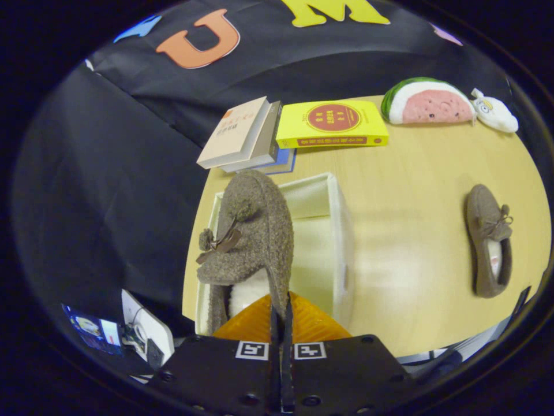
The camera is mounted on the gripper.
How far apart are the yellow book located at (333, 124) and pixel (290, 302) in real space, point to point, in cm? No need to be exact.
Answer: Straight line: 44 cm.
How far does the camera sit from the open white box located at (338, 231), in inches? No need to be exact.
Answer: The camera is 7 in from the open white box located at (338, 231).
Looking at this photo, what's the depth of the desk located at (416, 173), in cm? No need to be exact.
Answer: The depth is 31 cm.
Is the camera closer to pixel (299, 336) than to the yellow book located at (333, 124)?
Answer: yes
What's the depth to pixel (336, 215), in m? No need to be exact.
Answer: 0.19 m from the camera.
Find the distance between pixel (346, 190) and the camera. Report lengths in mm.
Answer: It's 365 mm away.
